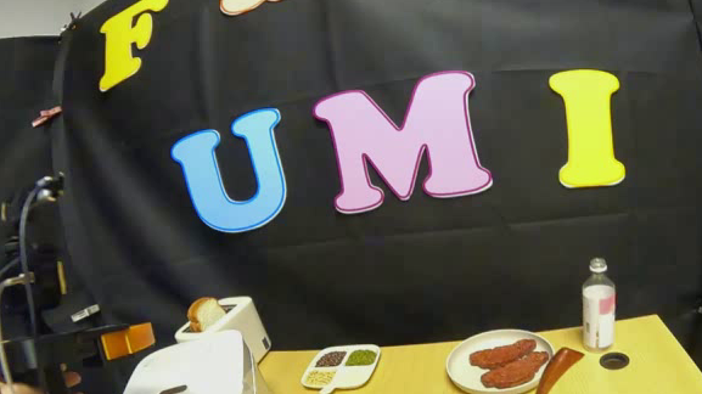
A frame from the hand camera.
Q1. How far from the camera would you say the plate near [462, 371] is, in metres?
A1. 0.608 metres

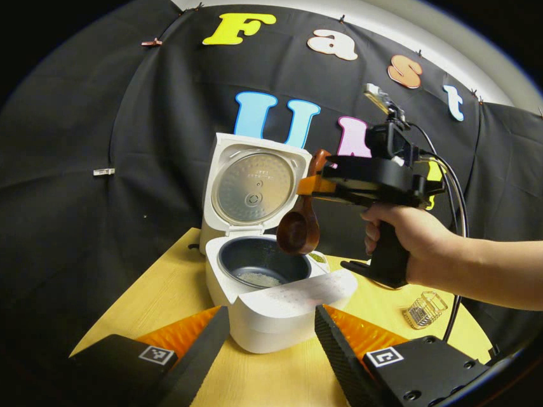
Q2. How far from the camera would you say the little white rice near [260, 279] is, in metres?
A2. 0.482 metres

